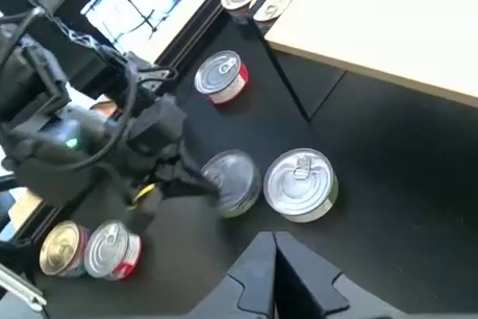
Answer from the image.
From the camera's viewpoint, the farther of the silver-lidded can at <299, 178> and the gold-lidded tin at <66, 241> is the gold-lidded tin.
The real width of the silver-lidded can at <299, 178> is roughly 3.7 inches.
The distance of the gold-lidded tin at <66, 241> from the silver-lidded can at <299, 178> is about 16.2 inches.
